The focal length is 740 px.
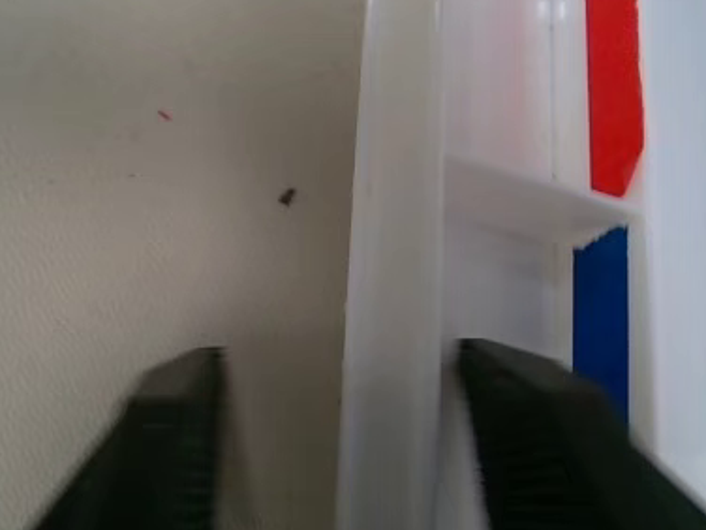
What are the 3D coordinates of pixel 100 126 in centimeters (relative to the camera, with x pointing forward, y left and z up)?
(11.0, 3.8, 2.1)

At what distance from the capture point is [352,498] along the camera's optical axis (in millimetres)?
90

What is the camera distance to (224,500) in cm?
9.6

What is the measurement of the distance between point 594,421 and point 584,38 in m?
0.080

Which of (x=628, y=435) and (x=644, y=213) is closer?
(x=628, y=435)

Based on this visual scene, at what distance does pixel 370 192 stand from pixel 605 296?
0.040 m

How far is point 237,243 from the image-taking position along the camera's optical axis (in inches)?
4.34

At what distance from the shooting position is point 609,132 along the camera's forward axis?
0.416 ft

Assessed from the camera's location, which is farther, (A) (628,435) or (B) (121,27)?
(B) (121,27)

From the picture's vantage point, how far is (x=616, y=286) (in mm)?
119

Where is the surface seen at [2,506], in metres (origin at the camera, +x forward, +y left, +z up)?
(0.088, 0.044, -0.030)

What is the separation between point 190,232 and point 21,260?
2.4 centimetres

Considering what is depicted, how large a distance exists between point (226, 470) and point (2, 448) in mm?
29

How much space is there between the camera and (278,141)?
0.118 meters

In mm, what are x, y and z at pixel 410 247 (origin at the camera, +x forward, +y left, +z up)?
(98, -7, 2)

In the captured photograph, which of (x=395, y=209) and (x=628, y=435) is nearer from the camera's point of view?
(x=628, y=435)

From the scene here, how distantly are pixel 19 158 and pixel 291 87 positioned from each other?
0.145ft

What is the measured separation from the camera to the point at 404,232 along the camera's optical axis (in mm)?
100

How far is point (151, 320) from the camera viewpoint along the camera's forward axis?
0.102m

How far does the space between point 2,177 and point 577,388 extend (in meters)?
0.081

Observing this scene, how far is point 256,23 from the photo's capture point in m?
0.124
